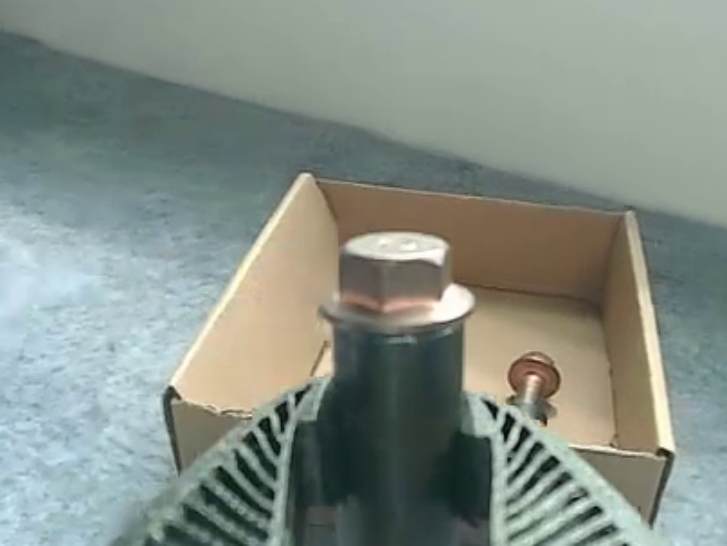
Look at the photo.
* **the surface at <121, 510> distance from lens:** 28.4 centimeters
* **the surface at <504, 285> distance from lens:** 38.6 centimeters
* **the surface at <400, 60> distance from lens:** 51.8 centimeters
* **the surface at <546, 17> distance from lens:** 45.0 centimeters
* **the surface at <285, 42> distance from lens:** 56.3 centimeters
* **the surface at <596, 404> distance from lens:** 32.1 centimeters
